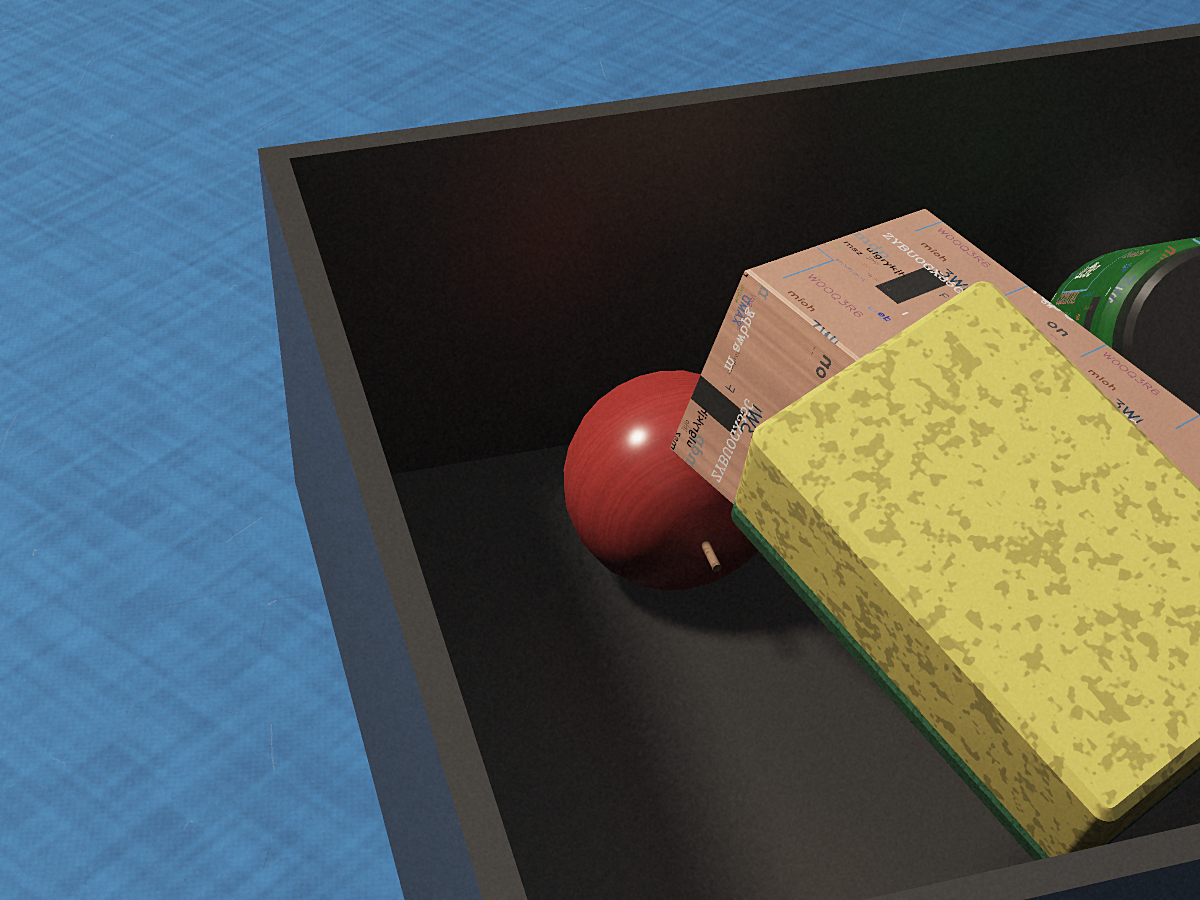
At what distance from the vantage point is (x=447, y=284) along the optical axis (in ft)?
1.988

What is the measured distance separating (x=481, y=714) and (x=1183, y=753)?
0.713 ft

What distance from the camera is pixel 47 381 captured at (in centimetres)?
68.6

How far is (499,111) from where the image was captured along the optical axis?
83.3 cm

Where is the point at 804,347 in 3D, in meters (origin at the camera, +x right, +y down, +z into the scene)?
(0.051, -0.025, 0.509)

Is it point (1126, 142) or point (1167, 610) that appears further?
point (1126, 142)

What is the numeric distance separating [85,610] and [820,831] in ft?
0.736

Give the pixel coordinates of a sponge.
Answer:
[997,565]

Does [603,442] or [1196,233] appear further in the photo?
[1196,233]

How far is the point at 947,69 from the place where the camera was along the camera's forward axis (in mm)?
609

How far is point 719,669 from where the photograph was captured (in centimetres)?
57.6

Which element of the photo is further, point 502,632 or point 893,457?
point 502,632

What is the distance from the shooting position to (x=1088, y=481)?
1.414 feet

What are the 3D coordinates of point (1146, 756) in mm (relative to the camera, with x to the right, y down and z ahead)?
(107, 60, 400)

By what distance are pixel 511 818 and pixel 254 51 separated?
44.9 centimetres

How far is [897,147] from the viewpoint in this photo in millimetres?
621

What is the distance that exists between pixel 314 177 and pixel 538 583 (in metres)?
0.135

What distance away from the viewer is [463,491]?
637 millimetres
